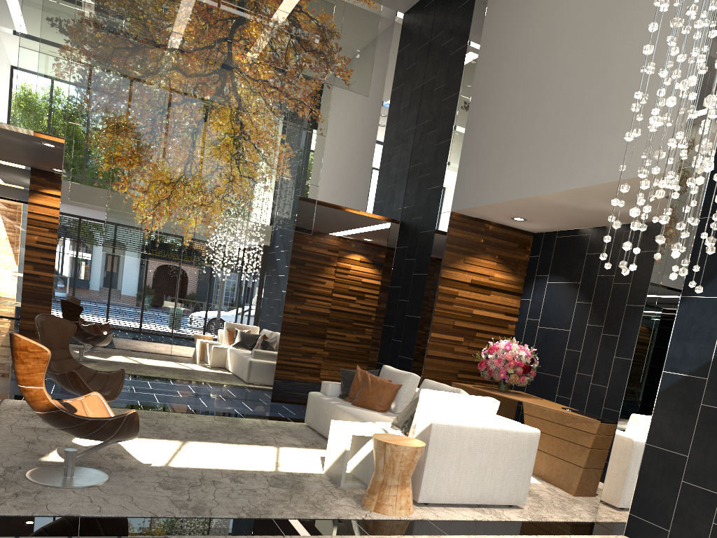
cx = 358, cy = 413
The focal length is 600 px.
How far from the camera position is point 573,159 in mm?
5565

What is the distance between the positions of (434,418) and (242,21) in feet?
16.5

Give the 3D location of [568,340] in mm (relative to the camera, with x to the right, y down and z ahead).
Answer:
(2511, -886, 7228)

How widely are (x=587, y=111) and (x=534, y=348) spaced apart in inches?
118

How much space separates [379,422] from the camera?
18.3 feet

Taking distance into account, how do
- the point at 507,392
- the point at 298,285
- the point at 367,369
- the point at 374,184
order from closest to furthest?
the point at 507,392 < the point at 374,184 < the point at 367,369 < the point at 298,285

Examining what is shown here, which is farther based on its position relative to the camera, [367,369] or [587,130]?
[367,369]

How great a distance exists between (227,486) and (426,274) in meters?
4.62

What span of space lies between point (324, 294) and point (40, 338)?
6773mm

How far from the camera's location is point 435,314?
763 cm

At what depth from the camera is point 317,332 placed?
455 inches

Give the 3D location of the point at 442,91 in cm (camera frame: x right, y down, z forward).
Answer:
(110, -419, 785)

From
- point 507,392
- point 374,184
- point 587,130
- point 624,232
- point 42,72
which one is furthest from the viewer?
point 374,184

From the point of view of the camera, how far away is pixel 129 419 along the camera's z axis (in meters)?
3.83

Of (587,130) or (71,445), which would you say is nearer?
(71,445)

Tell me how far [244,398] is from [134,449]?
3.44 m

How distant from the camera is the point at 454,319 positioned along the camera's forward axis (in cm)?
775

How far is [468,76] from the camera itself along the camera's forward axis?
7.33 metres

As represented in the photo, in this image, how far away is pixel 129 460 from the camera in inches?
179

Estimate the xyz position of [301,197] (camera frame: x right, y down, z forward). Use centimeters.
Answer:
(-67, -255, 712)

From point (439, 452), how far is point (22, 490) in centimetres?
278

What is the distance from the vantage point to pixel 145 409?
21.6ft

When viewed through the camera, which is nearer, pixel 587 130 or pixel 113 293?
pixel 587 130
